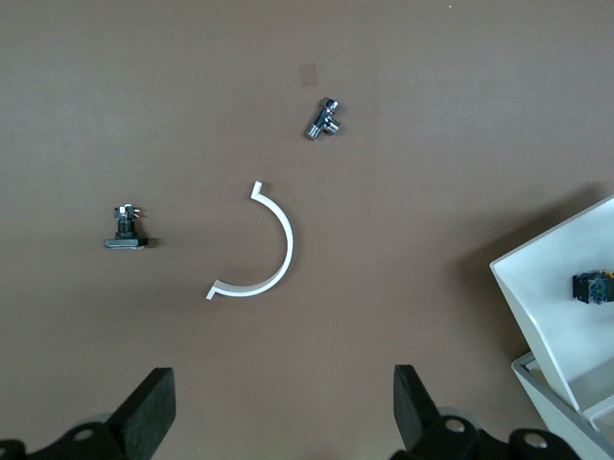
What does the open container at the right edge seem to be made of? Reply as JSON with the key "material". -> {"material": "plastic"}
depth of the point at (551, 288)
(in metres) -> 0.547
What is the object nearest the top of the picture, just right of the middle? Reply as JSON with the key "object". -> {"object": "small shiny metal fitting with a side branch"}
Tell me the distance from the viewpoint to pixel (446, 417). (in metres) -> 0.110
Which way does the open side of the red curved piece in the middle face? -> It faces left, but the piece is white.
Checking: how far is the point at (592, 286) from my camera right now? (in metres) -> 0.510
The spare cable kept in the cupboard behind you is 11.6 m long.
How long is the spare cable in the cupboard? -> 11.6 m
